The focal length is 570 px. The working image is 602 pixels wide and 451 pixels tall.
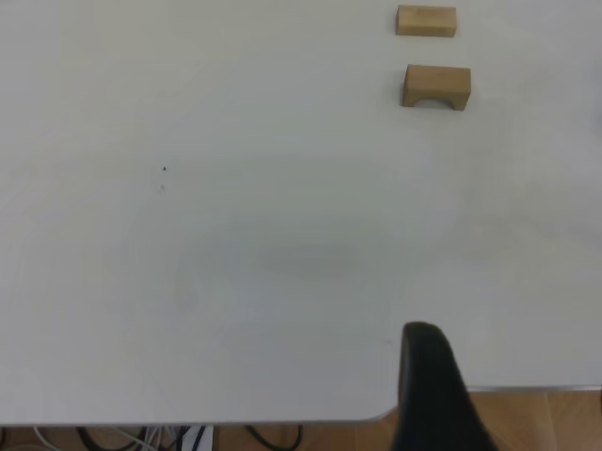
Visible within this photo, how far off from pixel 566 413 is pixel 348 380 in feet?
3.605

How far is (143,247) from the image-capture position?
513mm

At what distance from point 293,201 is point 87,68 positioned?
26.9 cm

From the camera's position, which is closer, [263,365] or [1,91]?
[263,365]

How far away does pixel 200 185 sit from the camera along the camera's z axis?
0.540 metres

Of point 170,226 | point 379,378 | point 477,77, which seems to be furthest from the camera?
point 477,77

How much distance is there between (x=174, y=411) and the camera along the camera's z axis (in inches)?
17.80

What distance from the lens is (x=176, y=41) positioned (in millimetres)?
616

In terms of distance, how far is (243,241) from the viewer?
0.514m

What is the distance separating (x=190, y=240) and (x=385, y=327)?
0.188 metres

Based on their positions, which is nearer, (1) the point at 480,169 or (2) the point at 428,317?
(2) the point at 428,317

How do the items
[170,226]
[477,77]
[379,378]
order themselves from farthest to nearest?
[477,77] > [170,226] > [379,378]

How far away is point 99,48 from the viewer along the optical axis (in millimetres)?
615

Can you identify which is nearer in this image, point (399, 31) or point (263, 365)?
point (263, 365)

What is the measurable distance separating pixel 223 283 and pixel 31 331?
0.162 meters

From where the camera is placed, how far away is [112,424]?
1.480ft

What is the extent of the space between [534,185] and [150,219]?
0.352 meters

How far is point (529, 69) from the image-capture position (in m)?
0.590

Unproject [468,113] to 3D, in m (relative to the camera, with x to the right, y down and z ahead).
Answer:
(0.158, -0.117, 0.569)

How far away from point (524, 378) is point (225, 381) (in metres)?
0.236

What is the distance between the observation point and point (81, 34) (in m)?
0.624

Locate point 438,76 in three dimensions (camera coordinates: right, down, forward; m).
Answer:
(0.125, -0.148, 0.551)

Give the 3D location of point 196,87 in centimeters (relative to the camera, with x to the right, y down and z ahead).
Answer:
(-11.3, -14.7, 58.9)
